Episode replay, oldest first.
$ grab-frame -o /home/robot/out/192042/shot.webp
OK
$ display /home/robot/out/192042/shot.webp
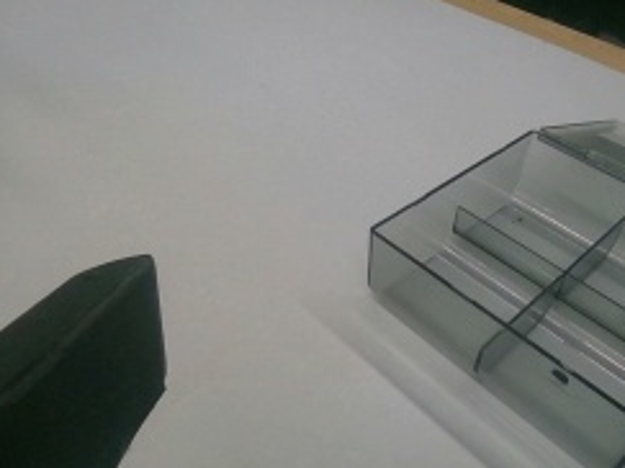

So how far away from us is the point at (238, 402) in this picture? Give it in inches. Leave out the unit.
8.5

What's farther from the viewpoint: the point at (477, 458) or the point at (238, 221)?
point at (238, 221)

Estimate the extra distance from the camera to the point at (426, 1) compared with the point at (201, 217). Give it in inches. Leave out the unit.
9.8

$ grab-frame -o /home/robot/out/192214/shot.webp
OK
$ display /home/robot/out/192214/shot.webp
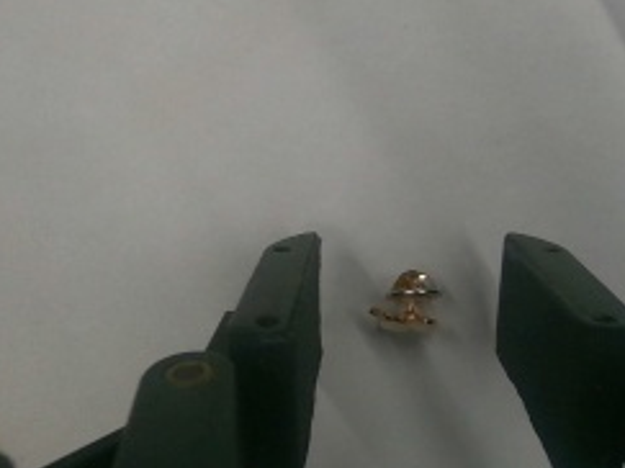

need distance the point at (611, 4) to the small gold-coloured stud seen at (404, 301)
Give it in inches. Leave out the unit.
2.9

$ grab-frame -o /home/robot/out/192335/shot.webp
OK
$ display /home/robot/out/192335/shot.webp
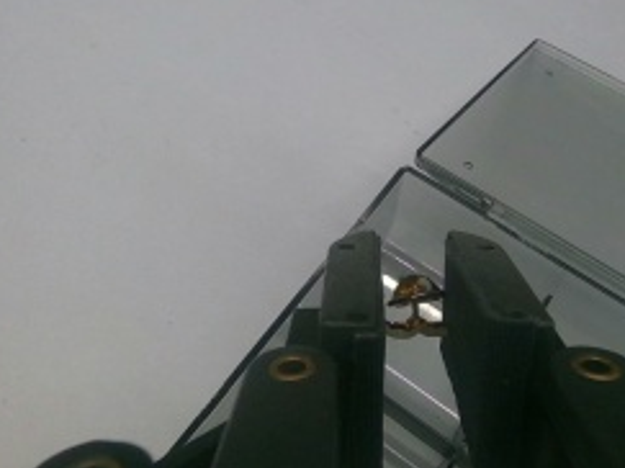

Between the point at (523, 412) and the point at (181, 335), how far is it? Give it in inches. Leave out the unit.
5.9

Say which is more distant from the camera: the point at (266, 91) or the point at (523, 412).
point at (266, 91)

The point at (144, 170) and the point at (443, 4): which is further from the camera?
point at (443, 4)

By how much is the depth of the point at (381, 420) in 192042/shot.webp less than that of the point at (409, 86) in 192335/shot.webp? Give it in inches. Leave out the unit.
1.6

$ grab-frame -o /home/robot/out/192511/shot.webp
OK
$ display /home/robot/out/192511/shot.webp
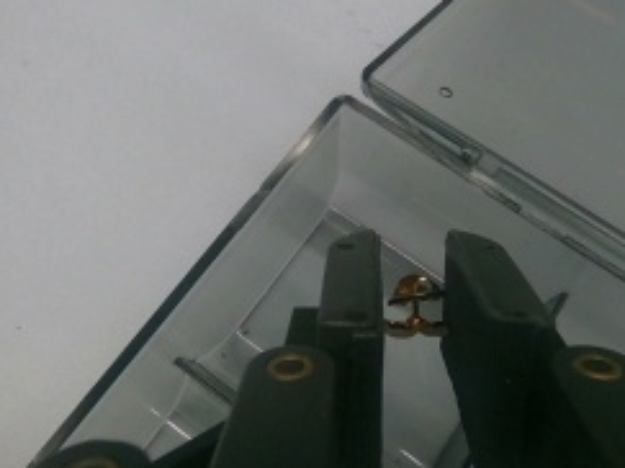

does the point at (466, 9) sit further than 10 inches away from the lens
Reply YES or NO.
NO

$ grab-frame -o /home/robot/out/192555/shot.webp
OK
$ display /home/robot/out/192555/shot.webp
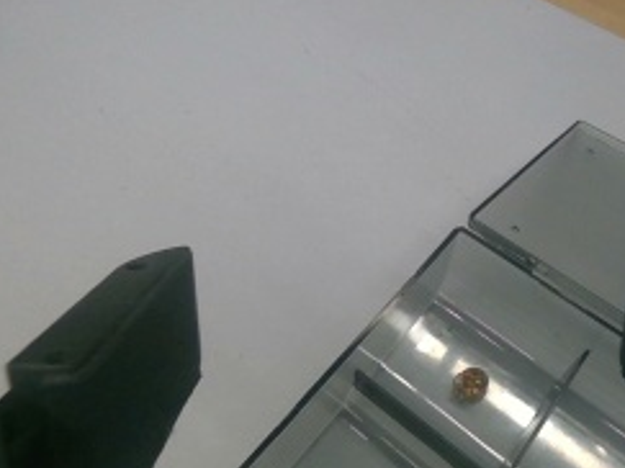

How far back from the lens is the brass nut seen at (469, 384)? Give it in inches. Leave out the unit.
8.1

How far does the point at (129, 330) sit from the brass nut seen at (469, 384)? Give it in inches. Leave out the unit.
6.4

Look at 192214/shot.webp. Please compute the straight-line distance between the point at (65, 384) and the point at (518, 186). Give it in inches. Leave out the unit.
3.9

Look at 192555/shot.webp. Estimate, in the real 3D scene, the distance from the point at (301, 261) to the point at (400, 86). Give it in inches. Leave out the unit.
4.8

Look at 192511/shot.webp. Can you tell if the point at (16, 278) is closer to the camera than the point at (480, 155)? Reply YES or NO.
NO

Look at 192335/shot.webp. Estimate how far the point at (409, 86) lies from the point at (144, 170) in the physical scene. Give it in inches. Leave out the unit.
4.7

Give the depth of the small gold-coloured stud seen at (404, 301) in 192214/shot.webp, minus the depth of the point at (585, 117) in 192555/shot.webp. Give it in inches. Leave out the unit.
-7.1

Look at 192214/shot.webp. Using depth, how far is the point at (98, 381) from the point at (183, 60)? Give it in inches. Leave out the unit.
2.6

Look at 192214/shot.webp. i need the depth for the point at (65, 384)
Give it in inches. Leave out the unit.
4.5

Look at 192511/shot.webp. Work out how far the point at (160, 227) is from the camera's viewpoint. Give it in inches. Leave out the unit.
6.0

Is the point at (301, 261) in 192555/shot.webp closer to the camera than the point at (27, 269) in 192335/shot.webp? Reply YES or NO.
NO

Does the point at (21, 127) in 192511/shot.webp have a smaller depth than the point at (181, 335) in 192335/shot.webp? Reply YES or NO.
YES

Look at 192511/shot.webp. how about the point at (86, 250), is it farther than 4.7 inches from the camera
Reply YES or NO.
YES

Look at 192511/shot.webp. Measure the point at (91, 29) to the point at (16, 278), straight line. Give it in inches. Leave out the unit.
3.1

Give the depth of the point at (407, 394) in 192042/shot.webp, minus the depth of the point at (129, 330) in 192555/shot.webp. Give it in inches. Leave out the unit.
5.7

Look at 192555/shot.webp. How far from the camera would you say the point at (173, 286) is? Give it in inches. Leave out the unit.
3.4

